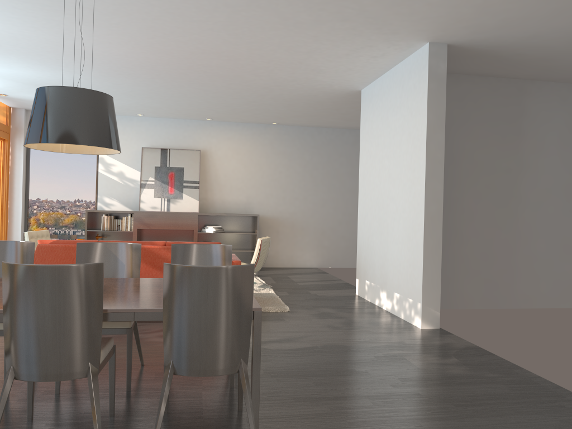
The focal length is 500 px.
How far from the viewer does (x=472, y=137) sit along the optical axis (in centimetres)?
667

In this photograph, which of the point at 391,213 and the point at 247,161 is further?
the point at 247,161

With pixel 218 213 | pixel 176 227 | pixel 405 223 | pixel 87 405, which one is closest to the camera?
pixel 87 405

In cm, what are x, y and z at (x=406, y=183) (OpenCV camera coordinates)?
(144, -32, 591)

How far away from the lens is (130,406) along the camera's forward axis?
3.10 m

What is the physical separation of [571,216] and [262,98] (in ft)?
16.5

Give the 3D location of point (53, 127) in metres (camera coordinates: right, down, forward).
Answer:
(-1.34, -0.48, 2.86)

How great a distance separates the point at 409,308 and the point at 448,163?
6.87 ft

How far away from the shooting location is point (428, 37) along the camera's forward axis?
530 cm

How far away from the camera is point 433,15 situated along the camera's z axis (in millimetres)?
4717

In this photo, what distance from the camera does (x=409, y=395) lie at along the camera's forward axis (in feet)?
11.2

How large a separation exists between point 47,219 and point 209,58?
5920mm

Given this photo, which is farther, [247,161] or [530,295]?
[247,161]

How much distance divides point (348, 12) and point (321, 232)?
6869 millimetres

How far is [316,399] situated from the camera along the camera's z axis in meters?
3.31

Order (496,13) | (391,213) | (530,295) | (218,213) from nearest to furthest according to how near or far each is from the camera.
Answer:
(496,13)
(391,213)
(530,295)
(218,213)

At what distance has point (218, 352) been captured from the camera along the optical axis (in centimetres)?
255

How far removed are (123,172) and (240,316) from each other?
850 centimetres

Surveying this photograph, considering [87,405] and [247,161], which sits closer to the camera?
[87,405]

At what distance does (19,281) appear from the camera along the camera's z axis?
2345mm

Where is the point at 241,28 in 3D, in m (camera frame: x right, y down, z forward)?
(-0.46, -1.90, 5.19)

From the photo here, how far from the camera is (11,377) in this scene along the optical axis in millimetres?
2425

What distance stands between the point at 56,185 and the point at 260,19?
704 cm
